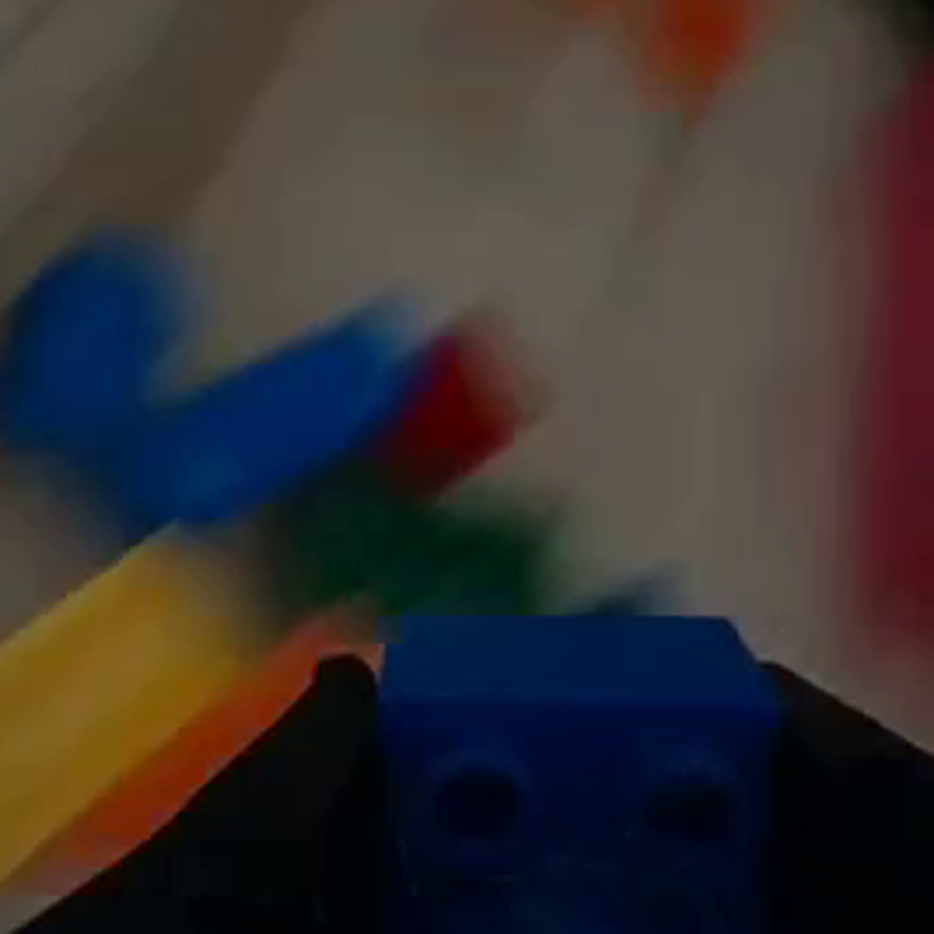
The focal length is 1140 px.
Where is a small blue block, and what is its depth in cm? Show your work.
Location: (96, 320)
Opposite edges: (10, 313), (159, 373)
Size in the image = √((159 − 10)² + (373 − 313)²) = 161 px
Real size ≈ 3.0 cm
Distance from the camera = focal length × real size ÷ size in the image = 1140 × 3.0 ÷ 161 = 21.2 cm
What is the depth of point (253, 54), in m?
0.28
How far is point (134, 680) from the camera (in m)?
0.21
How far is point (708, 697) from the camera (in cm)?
8.9
